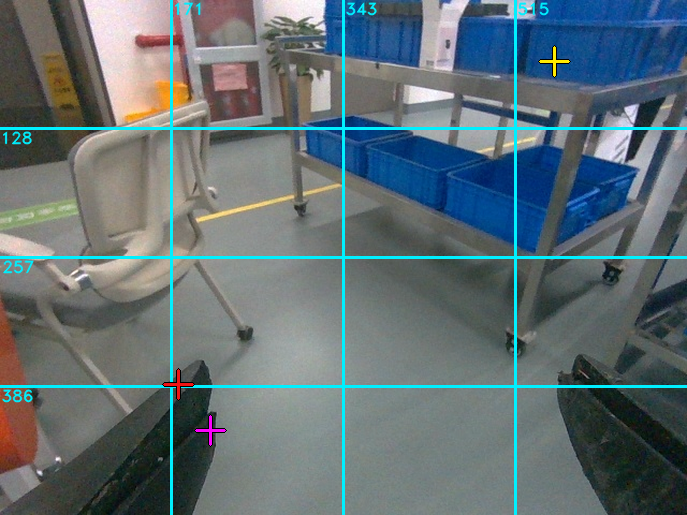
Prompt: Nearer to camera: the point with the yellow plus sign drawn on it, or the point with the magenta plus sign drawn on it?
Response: the point with the magenta plus sign drawn on it

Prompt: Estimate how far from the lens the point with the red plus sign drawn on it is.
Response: 0.09 metres

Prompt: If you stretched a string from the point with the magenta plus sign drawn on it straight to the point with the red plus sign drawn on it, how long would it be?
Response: 0.02 metres

